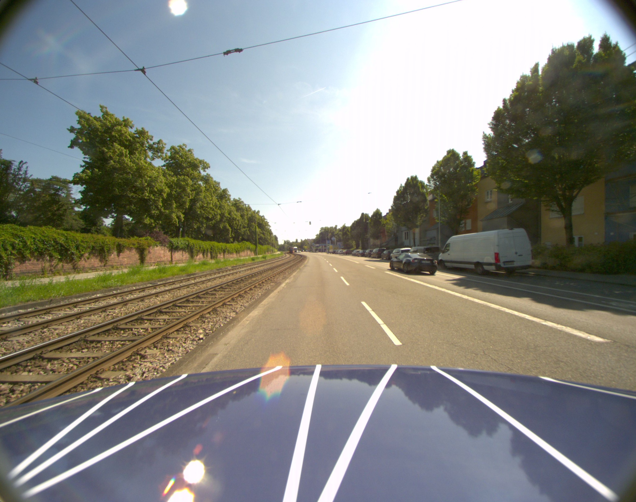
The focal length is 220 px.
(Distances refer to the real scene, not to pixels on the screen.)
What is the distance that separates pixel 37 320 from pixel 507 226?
26.5m

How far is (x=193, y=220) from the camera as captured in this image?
34.1 m

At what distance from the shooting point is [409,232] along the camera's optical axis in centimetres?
4374

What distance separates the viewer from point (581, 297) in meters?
7.80

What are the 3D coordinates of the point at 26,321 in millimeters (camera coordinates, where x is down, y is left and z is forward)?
(1738, 7502, 5715)

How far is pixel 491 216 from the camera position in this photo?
2074cm

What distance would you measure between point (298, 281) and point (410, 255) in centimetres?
1678

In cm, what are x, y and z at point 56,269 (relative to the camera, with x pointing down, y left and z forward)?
(92, 1527, 1298)

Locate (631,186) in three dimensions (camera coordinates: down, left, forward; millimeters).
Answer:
(-3856, -17989, 12847)

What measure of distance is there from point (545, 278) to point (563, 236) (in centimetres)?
822

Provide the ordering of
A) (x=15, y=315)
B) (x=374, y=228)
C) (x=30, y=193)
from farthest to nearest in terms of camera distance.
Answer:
1. (x=374, y=228)
2. (x=30, y=193)
3. (x=15, y=315)

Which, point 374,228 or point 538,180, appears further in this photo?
point 374,228

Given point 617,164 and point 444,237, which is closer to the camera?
point 617,164

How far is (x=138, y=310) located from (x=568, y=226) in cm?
2250

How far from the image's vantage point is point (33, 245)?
11.6 metres

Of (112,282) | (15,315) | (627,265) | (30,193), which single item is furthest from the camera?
(30,193)

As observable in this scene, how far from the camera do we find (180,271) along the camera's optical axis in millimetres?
14083

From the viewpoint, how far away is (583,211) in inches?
602

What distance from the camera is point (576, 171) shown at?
1175cm

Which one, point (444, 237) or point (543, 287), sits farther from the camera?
point (444, 237)

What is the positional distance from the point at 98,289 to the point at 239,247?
37.7 meters

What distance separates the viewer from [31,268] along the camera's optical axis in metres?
11.8

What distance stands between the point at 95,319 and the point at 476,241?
17893 millimetres
